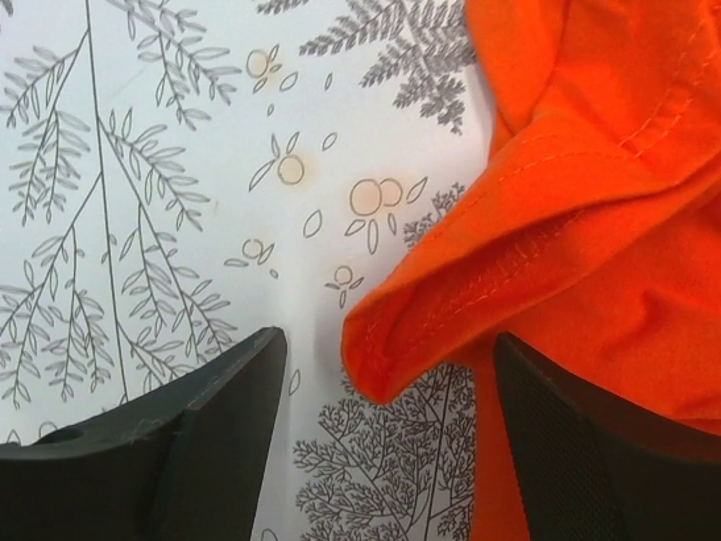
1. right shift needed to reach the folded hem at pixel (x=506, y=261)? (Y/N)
Y
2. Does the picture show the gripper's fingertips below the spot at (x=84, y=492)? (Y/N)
N
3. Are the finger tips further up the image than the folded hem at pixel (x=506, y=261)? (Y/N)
N
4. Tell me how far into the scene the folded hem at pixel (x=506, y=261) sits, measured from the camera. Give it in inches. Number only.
4.6
